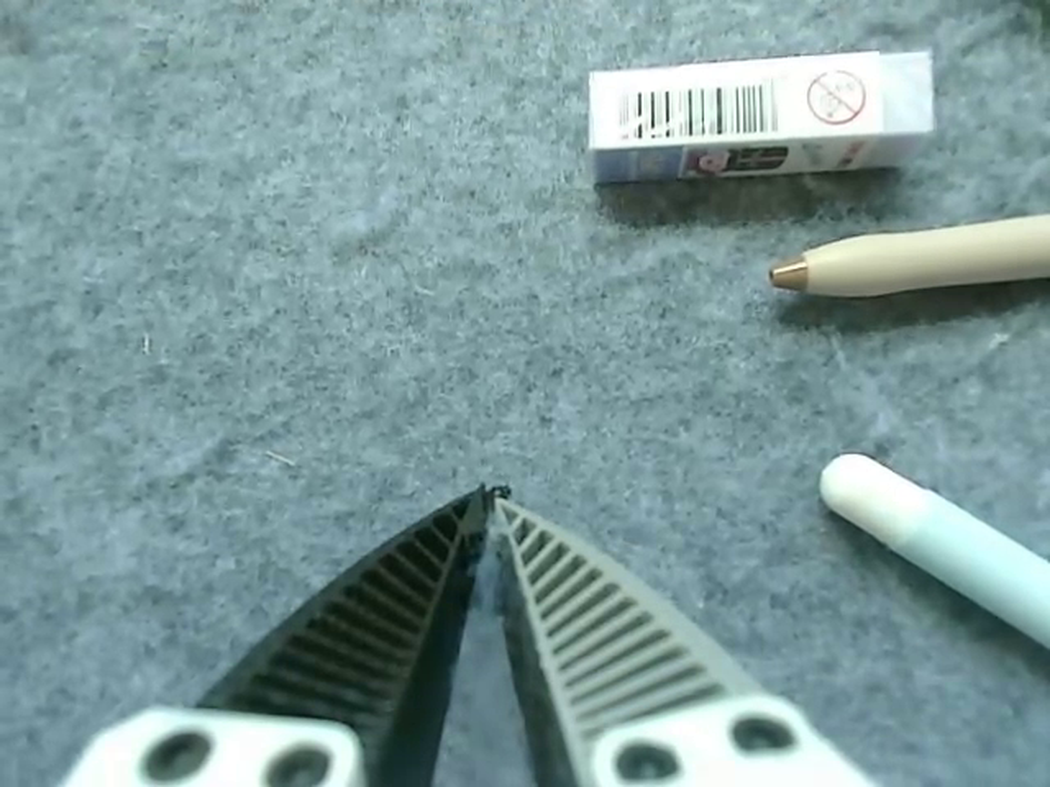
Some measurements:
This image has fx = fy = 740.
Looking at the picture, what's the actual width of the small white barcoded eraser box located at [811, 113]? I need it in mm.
20 mm

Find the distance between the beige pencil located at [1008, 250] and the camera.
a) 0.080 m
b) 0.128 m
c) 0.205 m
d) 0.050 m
b

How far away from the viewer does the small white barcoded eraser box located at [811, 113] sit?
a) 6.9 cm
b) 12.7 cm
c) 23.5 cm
b

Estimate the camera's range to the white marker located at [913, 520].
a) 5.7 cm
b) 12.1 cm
b

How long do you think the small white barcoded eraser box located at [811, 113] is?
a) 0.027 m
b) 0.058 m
b

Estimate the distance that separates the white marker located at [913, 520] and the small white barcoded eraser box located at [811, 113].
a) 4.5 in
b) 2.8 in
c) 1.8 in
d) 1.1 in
b

